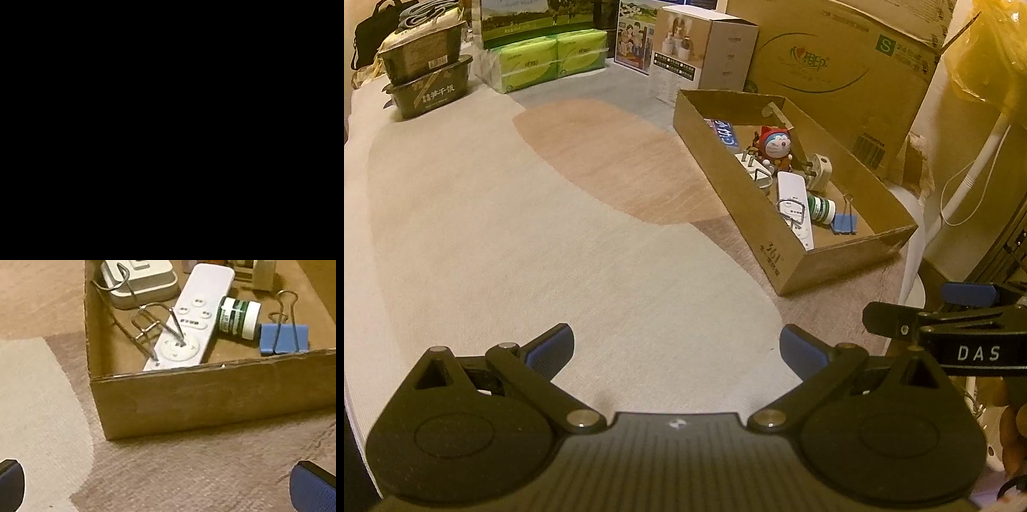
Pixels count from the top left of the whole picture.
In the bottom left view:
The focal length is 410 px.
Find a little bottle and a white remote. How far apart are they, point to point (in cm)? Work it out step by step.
Little bottle: pixel (238, 319), depth ~ 31.7 cm
White remote: pixel (192, 321), depth ~ 32.8 cm
Offset across the image ~ 3.6 cm
Depth offset = 32.8 - 31.7 = 1.1 cm
Straight-line distance = sqrt(offset across the image**2 + depth offset**2) = sqrt(3.6**2 + 1.1**2) = 3.8 cm
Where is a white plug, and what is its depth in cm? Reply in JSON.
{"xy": [140, 275], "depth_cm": 35.3}
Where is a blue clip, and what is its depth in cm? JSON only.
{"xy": [285, 338], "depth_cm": 31.8}
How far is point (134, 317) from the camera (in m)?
0.355
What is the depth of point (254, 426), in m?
0.278
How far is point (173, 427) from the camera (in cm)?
27.5
